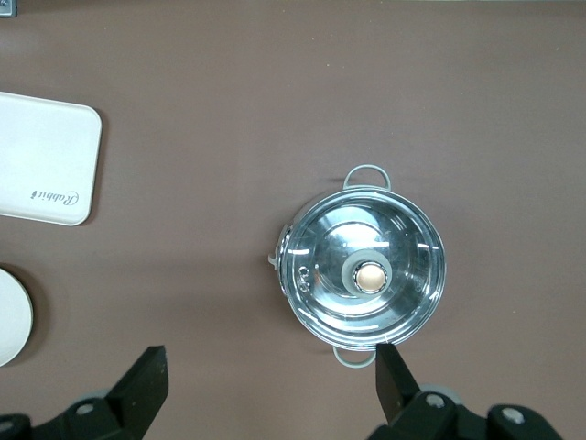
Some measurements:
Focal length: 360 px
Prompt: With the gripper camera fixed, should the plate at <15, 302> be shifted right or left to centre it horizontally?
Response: right

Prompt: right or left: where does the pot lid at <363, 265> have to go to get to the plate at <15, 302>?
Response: left

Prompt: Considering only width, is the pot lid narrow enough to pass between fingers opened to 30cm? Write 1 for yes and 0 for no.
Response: 1

